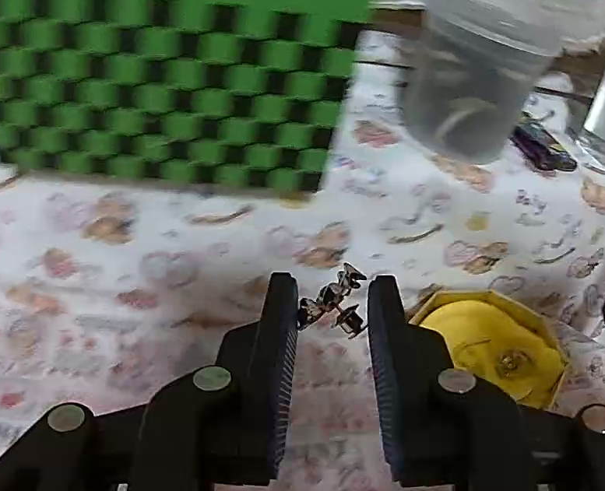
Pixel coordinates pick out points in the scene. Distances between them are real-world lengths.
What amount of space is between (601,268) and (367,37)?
30.1 cm

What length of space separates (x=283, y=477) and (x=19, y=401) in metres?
0.166

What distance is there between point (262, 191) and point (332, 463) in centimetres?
17.0

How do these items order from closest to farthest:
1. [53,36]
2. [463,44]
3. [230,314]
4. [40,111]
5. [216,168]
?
[53,36]
[40,111]
[216,168]
[463,44]
[230,314]

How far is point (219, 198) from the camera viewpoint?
263 mm

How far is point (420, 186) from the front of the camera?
28.5 centimetres

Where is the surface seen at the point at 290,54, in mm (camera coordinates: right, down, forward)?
(-6, -80, 189)

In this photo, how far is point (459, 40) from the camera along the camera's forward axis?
9.95 inches

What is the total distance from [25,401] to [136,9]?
0.776 ft

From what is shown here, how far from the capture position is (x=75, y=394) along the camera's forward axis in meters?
0.268

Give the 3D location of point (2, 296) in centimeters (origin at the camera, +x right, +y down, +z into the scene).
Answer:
(-21.4, 4.5, 29.5)

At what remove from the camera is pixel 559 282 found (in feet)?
1.230

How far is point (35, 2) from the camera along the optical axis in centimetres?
15.4

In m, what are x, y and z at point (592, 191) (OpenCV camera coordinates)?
(0.222, -0.034, 0.318)

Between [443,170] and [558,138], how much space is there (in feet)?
0.543

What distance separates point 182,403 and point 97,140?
0.552ft

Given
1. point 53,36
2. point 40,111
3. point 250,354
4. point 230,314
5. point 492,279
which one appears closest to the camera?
point 250,354

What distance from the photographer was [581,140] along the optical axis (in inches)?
14.48

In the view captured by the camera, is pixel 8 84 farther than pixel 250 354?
Yes

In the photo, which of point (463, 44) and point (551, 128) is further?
point (551, 128)

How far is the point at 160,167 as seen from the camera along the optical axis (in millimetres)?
220

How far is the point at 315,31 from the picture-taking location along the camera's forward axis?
0.183 metres

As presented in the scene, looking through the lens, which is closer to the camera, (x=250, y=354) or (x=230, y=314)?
(x=250, y=354)
